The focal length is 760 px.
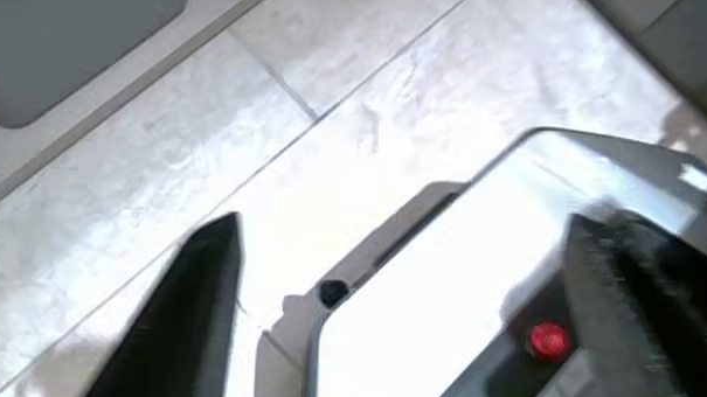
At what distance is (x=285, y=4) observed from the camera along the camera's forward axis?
83.7cm

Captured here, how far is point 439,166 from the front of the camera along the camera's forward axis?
0.835 metres

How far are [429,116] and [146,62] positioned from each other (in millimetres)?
304

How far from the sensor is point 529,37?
0.905 m

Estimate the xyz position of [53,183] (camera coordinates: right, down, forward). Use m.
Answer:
(-0.290, -0.013, 0.731)

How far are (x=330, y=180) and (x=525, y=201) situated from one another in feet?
0.912

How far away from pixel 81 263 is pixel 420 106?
39.2cm

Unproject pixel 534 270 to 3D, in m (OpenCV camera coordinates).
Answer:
(0.132, 0.053, 0.550)

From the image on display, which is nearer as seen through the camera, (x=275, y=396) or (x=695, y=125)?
(x=275, y=396)

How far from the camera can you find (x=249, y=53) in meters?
0.813

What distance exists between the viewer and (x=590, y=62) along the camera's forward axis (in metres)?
0.920

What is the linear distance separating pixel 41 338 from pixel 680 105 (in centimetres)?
77.1

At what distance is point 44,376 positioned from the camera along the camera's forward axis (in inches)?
27.04

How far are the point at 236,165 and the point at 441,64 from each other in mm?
260

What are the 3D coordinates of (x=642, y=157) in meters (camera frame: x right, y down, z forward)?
(0.220, -0.031, 0.585)

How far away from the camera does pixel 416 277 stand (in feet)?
1.767

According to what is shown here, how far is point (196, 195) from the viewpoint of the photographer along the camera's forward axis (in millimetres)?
762

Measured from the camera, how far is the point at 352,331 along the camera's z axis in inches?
20.35

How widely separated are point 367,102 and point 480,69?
0.469 feet
